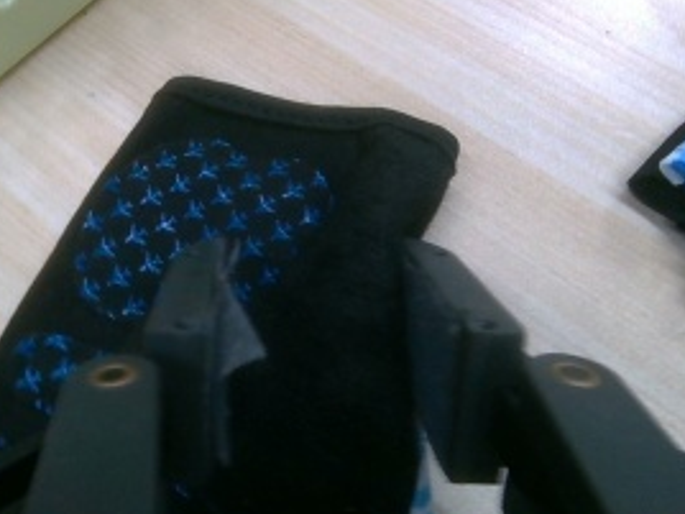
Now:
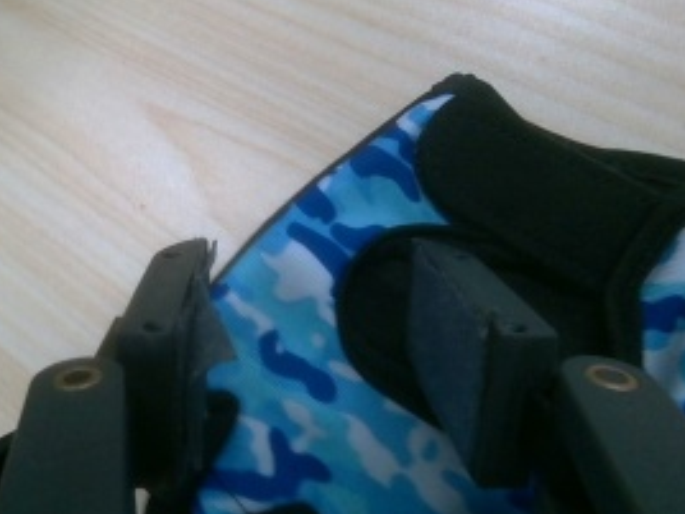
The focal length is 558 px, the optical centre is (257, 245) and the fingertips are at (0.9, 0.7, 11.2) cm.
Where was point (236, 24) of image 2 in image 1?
out of view
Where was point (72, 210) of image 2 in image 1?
[532, 29]
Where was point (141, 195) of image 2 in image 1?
[604, 22]
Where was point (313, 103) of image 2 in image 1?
out of view
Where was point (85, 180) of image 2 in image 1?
[539, 5]
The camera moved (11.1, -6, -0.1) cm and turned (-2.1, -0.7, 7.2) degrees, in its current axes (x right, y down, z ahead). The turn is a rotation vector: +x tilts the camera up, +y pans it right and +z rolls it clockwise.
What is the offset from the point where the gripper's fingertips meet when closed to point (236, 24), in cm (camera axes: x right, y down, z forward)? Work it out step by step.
Match in image 1: out of view, so can't triangulate
Estimated depth ≈ 15.3 cm
Right of the camera = (x − centre x) × depth ÷ focal length = (236 − 257) × 15.3 ÷ 558 = -0.6 cm
Down from the camera = (y − centre y) × depth ÷ focal length = (24 − 245) × 15.3 ÷ 558 = -6.1 cm
Offset = (right, down, depth) − fingertips = (-0.6, -6.1, 15.3) − (0.9, 0.7, 11.2) = (-1.5, -6.8, 4.1) cm
Between the fingers? no
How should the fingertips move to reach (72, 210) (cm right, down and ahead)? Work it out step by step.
Match in image 1: (532, 29)
Lens distortion: small
Without the rotation = (532, 29) rotated by (2.1, 0.7, -7.2) degrees = (514, -30)
Shift in x = 514 − 72 = 442 px
Pixels from centre = 514 − 257 = 257 px
Depth = (focal length × move right − pixels from centre × move ahead) ÷ shift = (558 × 11.1 − 257 × (-0.1)) ÷ 442 = (6193.8 − (-25.7)) ÷ 442 = 6219.5 ÷ 442 = 14.1 cm
Right of the camera = (x − centre x) × depth ÷ focal length = (72 − 257) × 14.1 ÷ 558 = -4.7 cm
Down from the camera = (y − centre y) × depth ÷ focal length = (210 − 245) × 14.1 ÷ 558 = -0.9 cm
Offset = (right, down, depth) − fingertips = (-4.7, -0.9, 14.1) − (0.9, 0.7, 11.2) = (-5.6, -1.6, 2.9) cm
Between the fingers? no
